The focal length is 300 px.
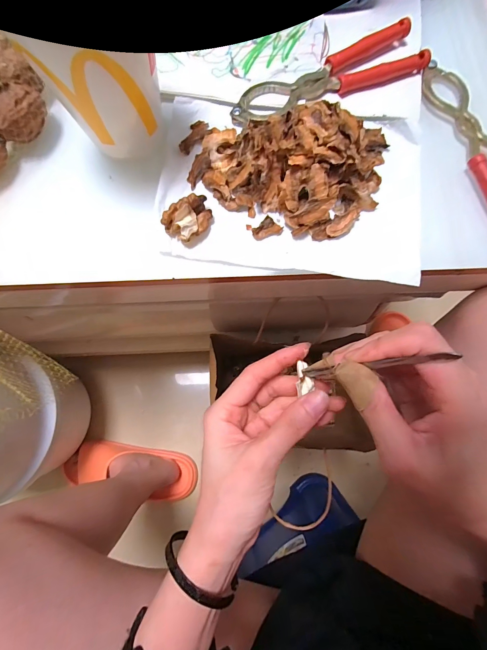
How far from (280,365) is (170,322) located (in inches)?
16.72

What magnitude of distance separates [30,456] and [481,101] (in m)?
0.656

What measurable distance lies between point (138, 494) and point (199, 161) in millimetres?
446

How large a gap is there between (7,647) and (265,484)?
0.202 meters

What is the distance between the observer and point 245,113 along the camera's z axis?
226 mm

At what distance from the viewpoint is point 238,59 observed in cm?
24.5

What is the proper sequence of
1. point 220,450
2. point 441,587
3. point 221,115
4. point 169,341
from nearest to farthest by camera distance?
1. point 220,450
2. point 221,115
3. point 441,587
4. point 169,341

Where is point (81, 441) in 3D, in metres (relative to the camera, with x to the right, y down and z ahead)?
(-0.325, 0.232, 0.594)

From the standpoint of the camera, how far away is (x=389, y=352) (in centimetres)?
15.3

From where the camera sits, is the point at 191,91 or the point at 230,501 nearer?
the point at 230,501

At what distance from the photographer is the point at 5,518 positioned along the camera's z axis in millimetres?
250

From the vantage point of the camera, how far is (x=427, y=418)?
154mm

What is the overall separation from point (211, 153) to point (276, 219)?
0.069 metres

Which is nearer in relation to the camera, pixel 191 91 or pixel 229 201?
pixel 229 201

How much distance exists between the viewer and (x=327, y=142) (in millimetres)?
197

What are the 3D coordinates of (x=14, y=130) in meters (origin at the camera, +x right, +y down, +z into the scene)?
(-0.161, -0.137, 0.208)

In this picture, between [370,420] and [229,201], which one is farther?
[229,201]

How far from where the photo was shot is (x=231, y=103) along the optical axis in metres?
0.236

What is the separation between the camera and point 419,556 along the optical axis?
0.912ft

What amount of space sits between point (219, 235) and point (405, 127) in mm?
163

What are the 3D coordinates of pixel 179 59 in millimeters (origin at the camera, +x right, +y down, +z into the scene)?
(-53, -220, 246)

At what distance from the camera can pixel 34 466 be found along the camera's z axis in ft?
1.454

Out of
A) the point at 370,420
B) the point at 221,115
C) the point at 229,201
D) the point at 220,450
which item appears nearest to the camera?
the point at 370,420
